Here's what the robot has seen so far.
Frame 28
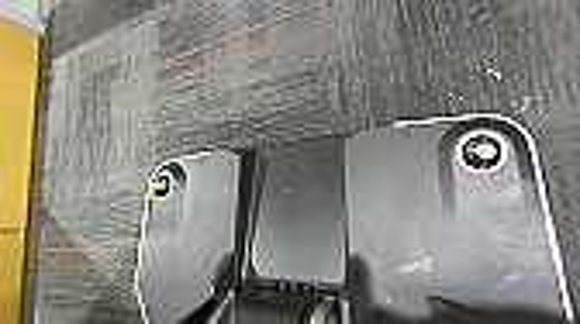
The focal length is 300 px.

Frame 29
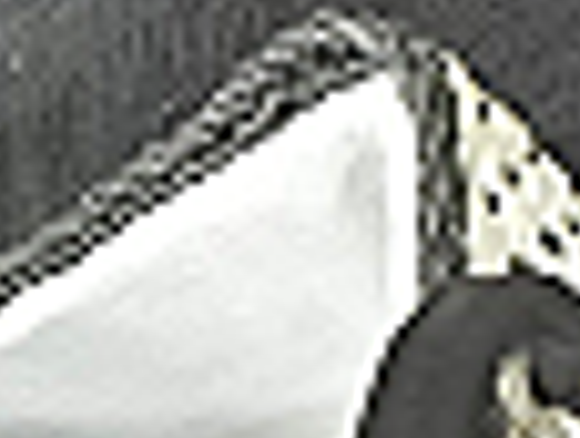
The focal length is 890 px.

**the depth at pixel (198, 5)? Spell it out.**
fifty-four centimetres

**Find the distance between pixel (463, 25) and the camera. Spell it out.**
forty-two centimetres

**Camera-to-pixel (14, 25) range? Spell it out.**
sixty-seven centimetres

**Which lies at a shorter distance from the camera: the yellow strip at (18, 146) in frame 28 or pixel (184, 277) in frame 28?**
pixel (184, 277) in frame 28

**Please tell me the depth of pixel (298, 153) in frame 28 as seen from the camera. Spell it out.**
fifty-three centimetres

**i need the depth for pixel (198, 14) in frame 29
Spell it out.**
fifty-four centimetres

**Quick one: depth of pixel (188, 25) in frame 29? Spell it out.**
fifty-four centimetres

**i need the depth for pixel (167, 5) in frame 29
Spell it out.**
fifty-six centimetres

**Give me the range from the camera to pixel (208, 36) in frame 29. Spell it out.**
fifty-three centimetres

